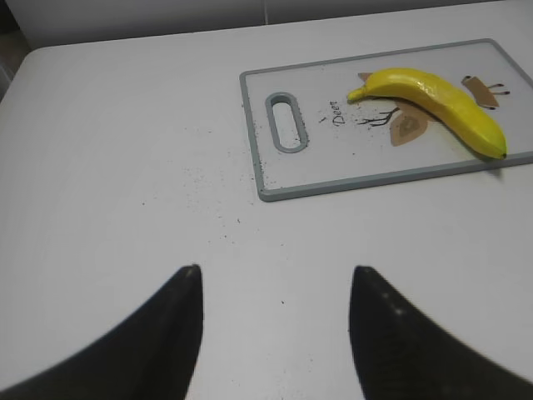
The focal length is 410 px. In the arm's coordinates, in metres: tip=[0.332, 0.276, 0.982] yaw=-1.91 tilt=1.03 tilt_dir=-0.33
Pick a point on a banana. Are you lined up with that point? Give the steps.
Banana: at (428, 91)
Where the gripper would land if lowered vertically: below the picture
Error right in the picture ≈ 0.175 m
Error up in the picture ≈ 0.330 m
Picture right, in the arm's axes = (cos(yaw), sin(yaw)) = (cos(-1.91), sin(-1.91)) = (-0.333, -0.943)
Picture up, in the arm's axes = (-sin(yaw), cos(yaw)) = (0.943, -0.333)
Move = error right * picture right + error up * picture up = 0.175 * (-0.333, -0.943) + 0.330 * (0.943, -0.333) = (0.253, -0.275) m
Goal = tip + move = (0.332, 0.276) + (0.253, -0.275) = (0.585, 0.001) m
Distance to move = sqrt(0.253^2 + (-0.275)^2) = 0.374 m
Lined up (within 0.02 m)? 0.374 >= 0.02, so no
